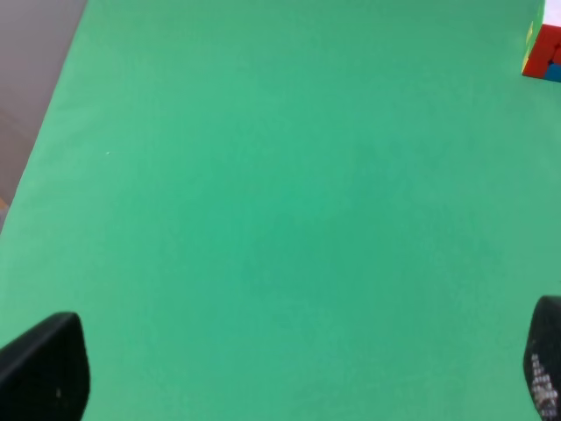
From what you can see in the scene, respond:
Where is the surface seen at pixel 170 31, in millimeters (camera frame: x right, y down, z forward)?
(-108, -175, 532)

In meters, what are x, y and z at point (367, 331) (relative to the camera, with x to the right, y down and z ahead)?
(0.058, 0.082, 0.354)

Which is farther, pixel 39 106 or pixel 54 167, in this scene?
pixel 39 106

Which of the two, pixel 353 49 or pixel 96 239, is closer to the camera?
pixel 96 239

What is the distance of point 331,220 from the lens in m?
0.402

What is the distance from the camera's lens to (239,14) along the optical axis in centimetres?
54.0

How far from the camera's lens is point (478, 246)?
383 mm

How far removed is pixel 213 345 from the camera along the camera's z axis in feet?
1.162

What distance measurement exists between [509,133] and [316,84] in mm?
168

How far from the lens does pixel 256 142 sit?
448mm

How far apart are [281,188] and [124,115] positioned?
0.530ft

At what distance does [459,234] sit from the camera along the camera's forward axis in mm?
389

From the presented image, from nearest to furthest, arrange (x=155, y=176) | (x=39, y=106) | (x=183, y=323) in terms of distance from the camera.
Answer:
(x=183, y=323)
(x=155, y=176)
(x=39, y=106)

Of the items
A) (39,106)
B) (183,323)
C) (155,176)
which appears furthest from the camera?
(39,106)

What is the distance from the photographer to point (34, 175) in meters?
0.441

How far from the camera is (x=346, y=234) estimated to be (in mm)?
395

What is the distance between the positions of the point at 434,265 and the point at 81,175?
0.286 metres

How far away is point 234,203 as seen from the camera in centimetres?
41.5

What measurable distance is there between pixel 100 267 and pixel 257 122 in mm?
176

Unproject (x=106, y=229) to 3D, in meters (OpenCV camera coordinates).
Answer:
(-0.132, 0.017, 0.409)

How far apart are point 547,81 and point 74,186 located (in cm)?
40.8

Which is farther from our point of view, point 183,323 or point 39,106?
point 39,106

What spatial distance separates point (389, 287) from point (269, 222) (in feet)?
0.330
